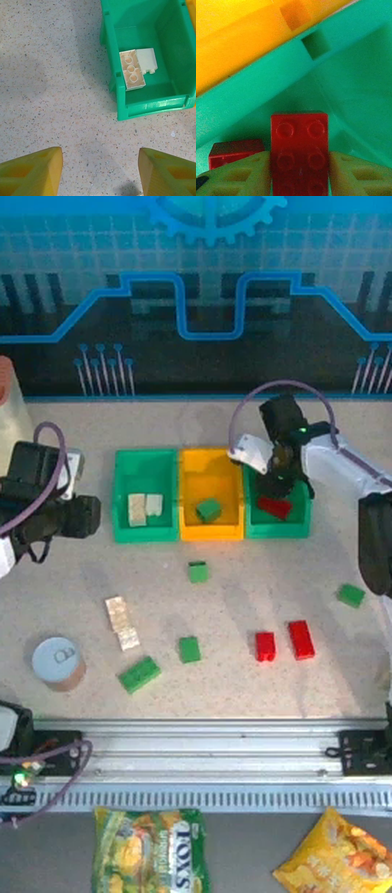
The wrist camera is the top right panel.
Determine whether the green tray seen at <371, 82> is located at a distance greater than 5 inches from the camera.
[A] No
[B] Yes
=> A
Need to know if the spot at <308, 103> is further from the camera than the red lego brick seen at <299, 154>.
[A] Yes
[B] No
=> A
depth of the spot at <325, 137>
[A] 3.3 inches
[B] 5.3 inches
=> A
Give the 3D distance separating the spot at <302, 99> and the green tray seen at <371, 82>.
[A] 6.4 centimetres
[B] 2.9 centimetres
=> A
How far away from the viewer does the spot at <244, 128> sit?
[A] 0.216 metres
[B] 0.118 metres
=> B
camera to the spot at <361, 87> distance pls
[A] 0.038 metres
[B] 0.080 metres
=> B
